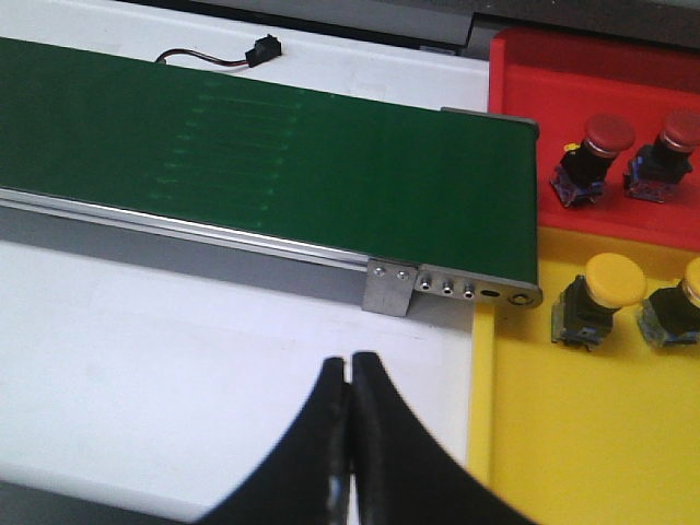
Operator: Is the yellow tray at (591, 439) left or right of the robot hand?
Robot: right
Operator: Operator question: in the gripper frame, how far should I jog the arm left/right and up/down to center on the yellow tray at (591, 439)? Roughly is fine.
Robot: right 0.16 metres / down 0.17 metres
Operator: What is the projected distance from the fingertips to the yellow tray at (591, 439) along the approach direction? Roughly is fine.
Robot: about 0.19 metres
